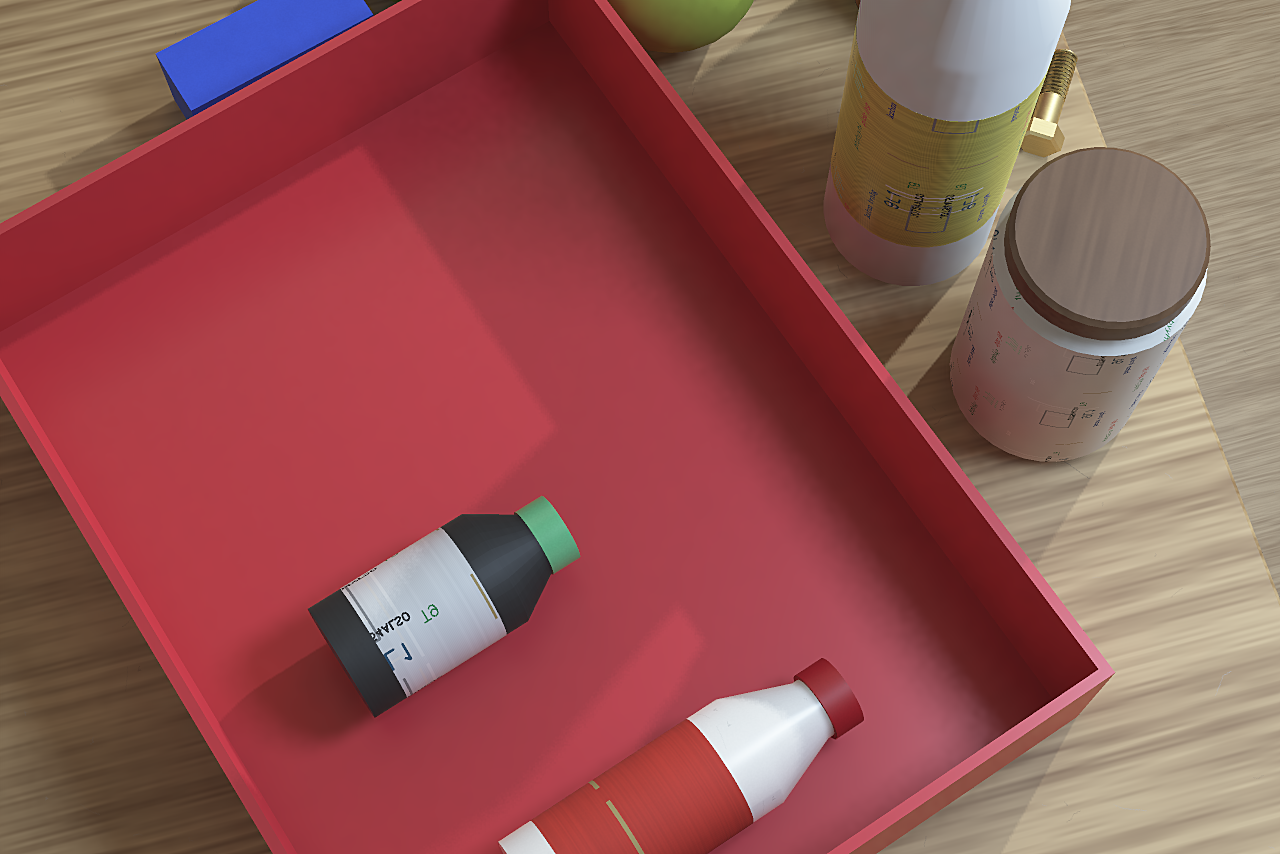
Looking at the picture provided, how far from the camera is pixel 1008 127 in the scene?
820 millimetres

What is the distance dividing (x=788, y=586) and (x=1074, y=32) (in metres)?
1.115

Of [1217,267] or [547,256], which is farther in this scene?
[1217,267]

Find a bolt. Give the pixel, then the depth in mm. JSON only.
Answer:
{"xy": [1050, 106], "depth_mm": 957}

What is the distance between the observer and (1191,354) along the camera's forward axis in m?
1.766

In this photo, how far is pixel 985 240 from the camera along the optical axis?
94.2cm

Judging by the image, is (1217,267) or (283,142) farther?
(1217,267)

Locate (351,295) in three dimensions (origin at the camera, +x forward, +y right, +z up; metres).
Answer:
(0.937, -0.127, 0.058)

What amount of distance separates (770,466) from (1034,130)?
0.196 m

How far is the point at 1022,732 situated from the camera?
79.6cm

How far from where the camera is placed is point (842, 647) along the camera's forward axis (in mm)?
881

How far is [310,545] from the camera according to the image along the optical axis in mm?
896

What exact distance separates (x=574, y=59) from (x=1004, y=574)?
0.318 meters

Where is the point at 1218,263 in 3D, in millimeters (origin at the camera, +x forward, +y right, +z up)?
(1795, 489, 138)

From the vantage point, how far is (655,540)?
2.944 feet

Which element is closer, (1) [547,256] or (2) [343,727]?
(2) [343,727]

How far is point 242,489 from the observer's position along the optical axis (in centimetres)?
90.5

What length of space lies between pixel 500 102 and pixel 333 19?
0.084 meters
